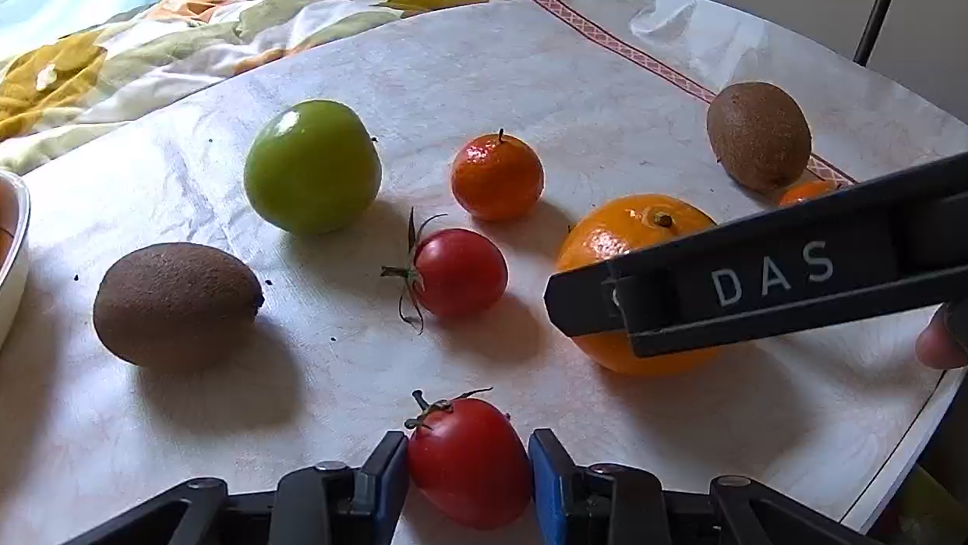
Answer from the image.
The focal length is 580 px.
- the green apple at (312, 164), width
Give it in mm. No need to be exact. Format: JSON
- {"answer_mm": 54}
- At what distance from the camera does the green apple at (312, 164) appear, in mm? No need to be exact. Format: JSON
- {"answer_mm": 209}
- From the camera's point of view, is the tabletop at (557, 84) or the small red tomato at (468, 462) farther away? Format: JSON
- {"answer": "tabletop"}
